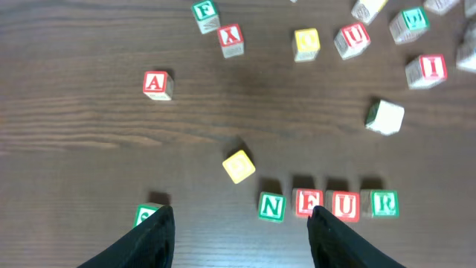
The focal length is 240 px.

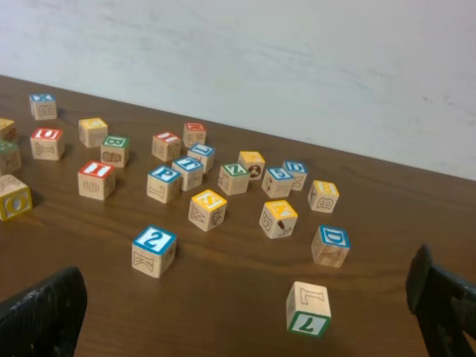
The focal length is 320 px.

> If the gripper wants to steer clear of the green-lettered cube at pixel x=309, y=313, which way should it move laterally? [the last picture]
left
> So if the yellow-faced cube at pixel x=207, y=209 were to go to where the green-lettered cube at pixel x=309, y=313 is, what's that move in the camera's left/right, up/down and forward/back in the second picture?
right: 3.6 in; down: 3.0 in; back: 3.2 in
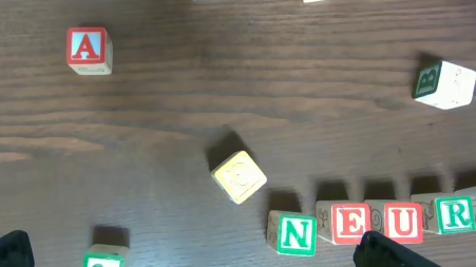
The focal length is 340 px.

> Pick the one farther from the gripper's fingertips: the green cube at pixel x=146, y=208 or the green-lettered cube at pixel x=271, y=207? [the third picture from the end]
the green cube
